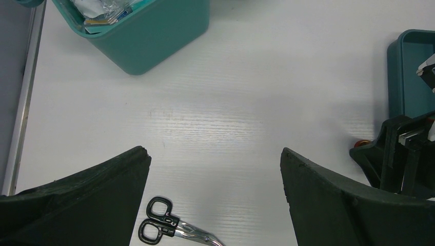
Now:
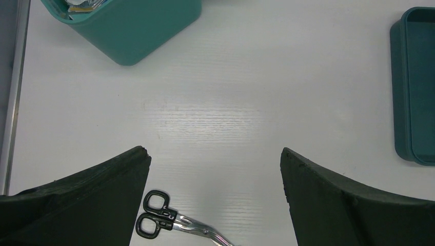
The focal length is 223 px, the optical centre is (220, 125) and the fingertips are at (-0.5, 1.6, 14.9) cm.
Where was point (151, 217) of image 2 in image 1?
[153, 223]
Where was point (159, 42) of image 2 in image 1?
[167, 54]
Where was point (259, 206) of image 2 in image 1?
[259, 215]
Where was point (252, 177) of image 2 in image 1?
[252, 186]
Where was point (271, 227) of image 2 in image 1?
[270, 235]
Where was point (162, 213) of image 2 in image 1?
[165, 219]
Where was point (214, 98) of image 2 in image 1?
[218, 109]
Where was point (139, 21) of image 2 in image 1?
[150, 35]
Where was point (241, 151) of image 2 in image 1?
[243, 161]
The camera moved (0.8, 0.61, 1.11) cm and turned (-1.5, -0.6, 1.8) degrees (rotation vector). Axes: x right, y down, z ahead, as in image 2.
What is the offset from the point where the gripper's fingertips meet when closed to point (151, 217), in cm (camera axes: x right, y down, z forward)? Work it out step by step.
In image 1: (153, 223)
Lens distortion: small
Corrected for the turn = (153, 223) rotated by (1.5, 0.6, -1.8) degrees = (159, 218)
Disparity in x = 159 - 151 = 8 px, too small to triangulate
Depth by eye ≈ 29.0 cm
Right of the camera = (x - centre x) * depth / focal length = (151 - 220) * 29.0 / 223 = -9.0 cm
Down from the camera = (y - centre y) * depth / focal length = (217 - 125) * 29.0 / 223 = 12.0 cm
Offset = (right, down, depth) - fingertips = (-9.0, 12.0, 29.0) - (-0.5, 1.6, 14.9) = (-8.5, 10.4, 14.1) cm
Between the fingers? no
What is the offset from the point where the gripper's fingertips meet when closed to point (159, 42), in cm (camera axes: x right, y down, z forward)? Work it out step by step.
In image 1: (167, 54)
Lens distortion: small
Corrected for the turn = (167, 54) rotated by (1.5, 0.6, -1.8) degrees = (167, 49)
Disparity in x = 167 - 159 = 8 px, too small to triangulate
Depth by eye ≈ 31.0 cm
Right of the camera = (x - centre x) * depth / focal length = (159 - 220) * 31.0 / 223 = -8.5 cm
Down from the camera = (y - centre y) * depth / focal length = (42 - 125) * 31.0 / 223 = -11.5 cm
Offset = (right, down, depth) - fingertips = (-8.5, -11.5, 31.0) - (-0.5, 1.6, 14.9) = (-8.0, -13.1, 16.1) cm
Between the fingers? no
